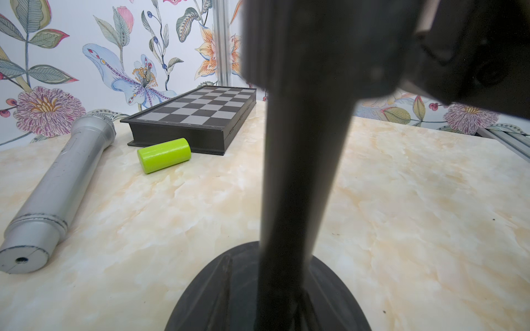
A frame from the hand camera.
Relative to the jaws, the side-to-side position of the green cylinder is 126 mm to the left.
The lateral shift required before the jaws line up with the chessboard case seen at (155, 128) is 157 mm to the left.
Along where the gripper points, the separation between its tips and the chessboard case is 202 mm.
Relative to where the jaws point in the wrist view, the chessboard case is 6 mm up.
Projected onto the approach axis, the distance from the fingertips to the chessboard box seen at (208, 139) comes to 196 mm.
The green cylinder has a depth from the camera of 227 mm.
